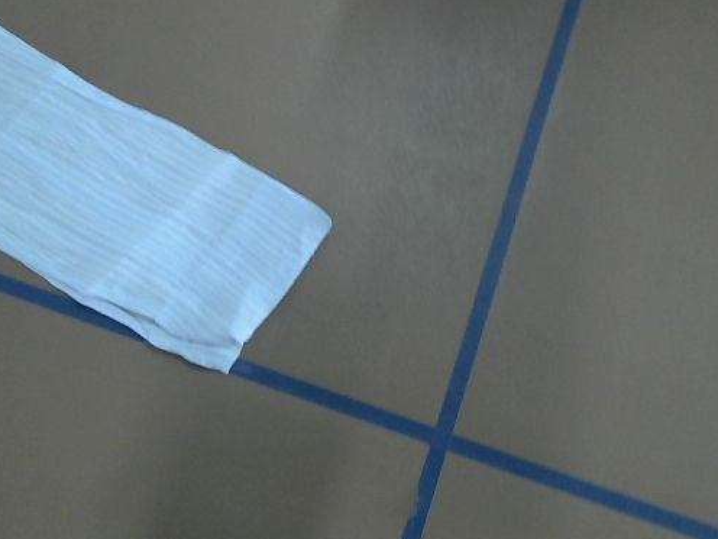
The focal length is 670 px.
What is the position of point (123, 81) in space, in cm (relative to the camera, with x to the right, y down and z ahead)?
(-15.0, -12.0, 42.8)

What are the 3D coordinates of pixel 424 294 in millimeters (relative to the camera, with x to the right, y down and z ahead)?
(39, 15, 400)

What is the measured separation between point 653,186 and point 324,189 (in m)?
0.206

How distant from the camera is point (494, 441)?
37.9 cm

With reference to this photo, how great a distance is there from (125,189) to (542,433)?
287mm

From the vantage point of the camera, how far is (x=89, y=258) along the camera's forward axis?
0.391 metres

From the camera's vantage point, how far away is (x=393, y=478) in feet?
1.215

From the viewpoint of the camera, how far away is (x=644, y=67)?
0.450 meters

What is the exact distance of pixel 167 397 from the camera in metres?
0.376

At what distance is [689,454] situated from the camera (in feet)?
1.259

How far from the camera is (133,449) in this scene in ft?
1.203

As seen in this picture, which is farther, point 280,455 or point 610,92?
point 610,92

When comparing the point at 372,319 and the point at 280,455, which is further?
the point at 372,319

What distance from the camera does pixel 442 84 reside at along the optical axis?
0.438m

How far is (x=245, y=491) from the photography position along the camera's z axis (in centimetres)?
36.4

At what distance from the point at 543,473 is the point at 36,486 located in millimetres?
281

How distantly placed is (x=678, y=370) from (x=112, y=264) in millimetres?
338

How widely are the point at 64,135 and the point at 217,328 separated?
0.159 meters

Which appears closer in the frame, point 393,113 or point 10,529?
point 10,529

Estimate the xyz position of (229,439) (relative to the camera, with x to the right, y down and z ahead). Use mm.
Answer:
(-73, 96, 371)

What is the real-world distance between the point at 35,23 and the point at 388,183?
0.253 m
